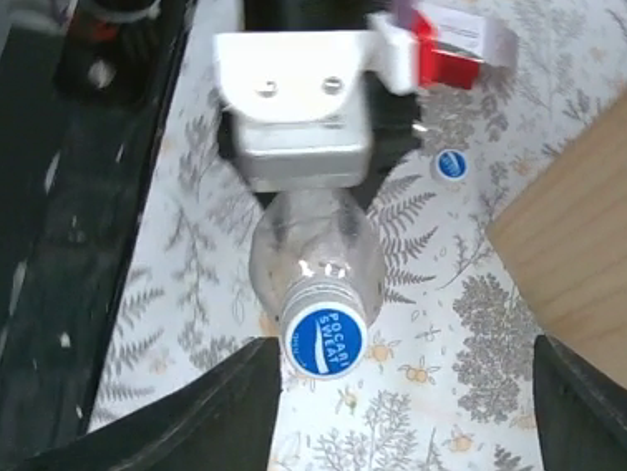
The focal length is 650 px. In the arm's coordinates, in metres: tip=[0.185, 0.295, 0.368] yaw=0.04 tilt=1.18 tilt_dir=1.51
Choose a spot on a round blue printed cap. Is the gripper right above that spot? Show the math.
Round blue printed cap: pixel (324, 340)
Where the gripper would land: (299, 432)
Gap right in the picture ≈ -0.010 m (measured in the arm's xy plane; from this camera angle, the point appears right of the landing spot)
Gap up in the picture ≈ 0.016 m
Picture right, in the arm's axes = (cos(yaw), sin(yaw)) = (cos(0.04), sin(0.04)) = (0.999, 0.040)
Picture up, in the arm's axes = (-sin(yaw), cos(yaw)) = (-0.040, 0.999)
Move = gap right × picture right + gap up × picture up = -0.010 × (0.999, 0.040) + 0.016 × (-0.040, 0.999) = (-0.011, 0.016) m
Target = tip + move = (0.185, 0.295) + (-0.011, 0.016) = (0.174, 0.311) m
Length of the move = √((-0.011)² + 0.016²) = 0.019 m
Lined up (within 0.02 m)? 0.019 < 0.02, so yes
